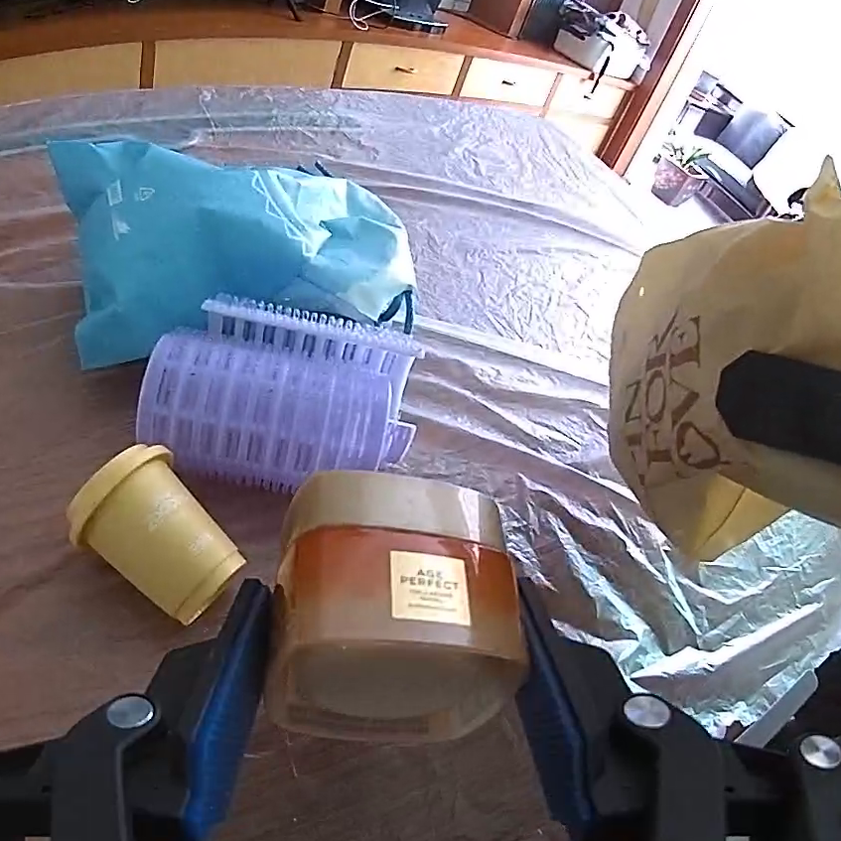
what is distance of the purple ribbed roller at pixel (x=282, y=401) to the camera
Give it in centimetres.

Around 16.7 cm.

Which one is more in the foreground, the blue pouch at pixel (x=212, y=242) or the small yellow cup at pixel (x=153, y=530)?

The small yellow cup.

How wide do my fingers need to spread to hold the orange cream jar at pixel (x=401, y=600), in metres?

Around 0.042 m.

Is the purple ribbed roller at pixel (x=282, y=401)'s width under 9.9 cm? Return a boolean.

True

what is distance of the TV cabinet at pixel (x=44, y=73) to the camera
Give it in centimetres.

Around 112.3 cm.

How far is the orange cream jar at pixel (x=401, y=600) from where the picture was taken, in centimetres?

Around 9.6 cm.

